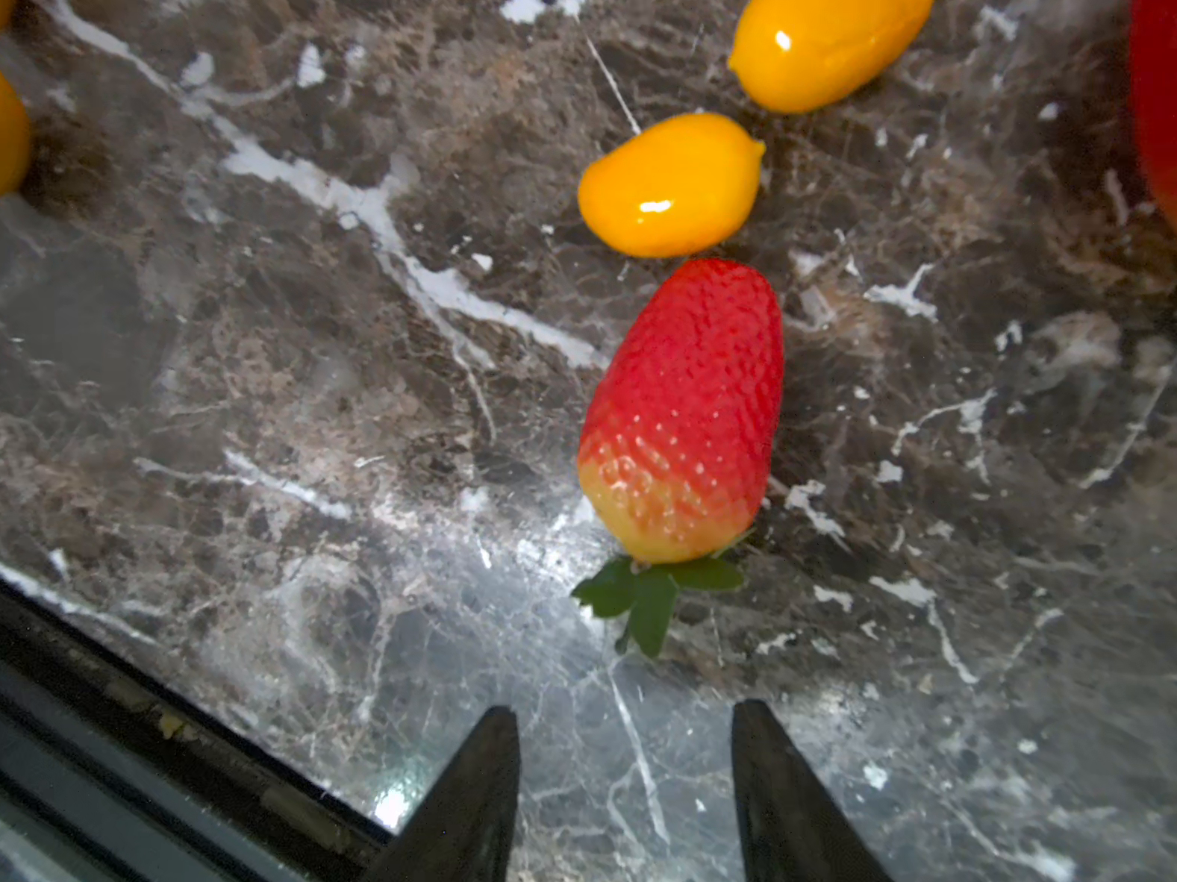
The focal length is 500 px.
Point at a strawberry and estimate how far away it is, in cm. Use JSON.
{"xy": [675, 449], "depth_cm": 9.3}
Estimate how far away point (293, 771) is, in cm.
17.2
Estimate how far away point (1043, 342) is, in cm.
10.5
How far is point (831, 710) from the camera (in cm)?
12.2
